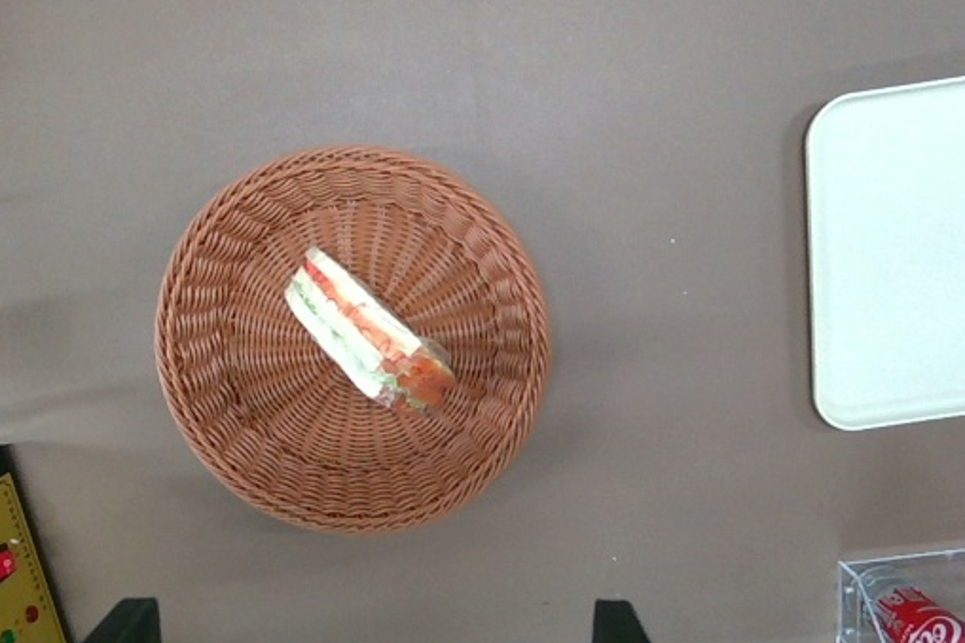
the sandwich fingertip range - 33.7 centimeters.
